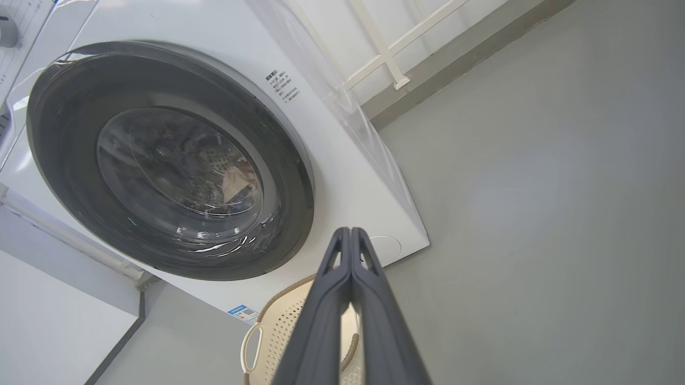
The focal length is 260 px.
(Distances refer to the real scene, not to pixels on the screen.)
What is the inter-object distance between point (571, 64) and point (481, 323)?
30.43 inches

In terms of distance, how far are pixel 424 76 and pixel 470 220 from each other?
769mm

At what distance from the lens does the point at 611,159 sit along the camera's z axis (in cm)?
47.5

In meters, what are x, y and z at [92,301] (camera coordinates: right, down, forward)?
(-1.318, 0.584, 1.330)

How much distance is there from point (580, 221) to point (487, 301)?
21.1 cm

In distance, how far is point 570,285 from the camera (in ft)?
1.278

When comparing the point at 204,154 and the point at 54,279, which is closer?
the point at 204,154

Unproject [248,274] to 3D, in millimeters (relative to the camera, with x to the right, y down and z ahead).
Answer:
(-198, 175, 556)

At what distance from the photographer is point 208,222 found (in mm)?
586

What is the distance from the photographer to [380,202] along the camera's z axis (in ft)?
1.659

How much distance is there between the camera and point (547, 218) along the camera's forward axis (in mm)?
480

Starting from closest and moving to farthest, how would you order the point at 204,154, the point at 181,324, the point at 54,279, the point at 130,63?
the point at 130,63 → the point at 204,154 → the point at 181,324 → the point at 54,279

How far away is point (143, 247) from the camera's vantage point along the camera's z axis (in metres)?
0.529

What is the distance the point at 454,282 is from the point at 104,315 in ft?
5.873

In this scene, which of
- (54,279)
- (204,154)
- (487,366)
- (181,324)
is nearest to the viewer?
(487,366)

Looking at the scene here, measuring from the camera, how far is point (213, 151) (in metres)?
0.540

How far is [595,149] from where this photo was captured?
50.7 centimetres

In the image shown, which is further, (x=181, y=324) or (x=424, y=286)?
(x=181, y=324)

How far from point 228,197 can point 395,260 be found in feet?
1.365

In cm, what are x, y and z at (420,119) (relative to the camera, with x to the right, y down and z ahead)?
(31.4, -28.9, 104.8)

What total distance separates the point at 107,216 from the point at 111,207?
0.020 metres

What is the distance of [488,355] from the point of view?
1.298 ft

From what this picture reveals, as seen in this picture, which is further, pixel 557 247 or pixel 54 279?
pixel 54 279
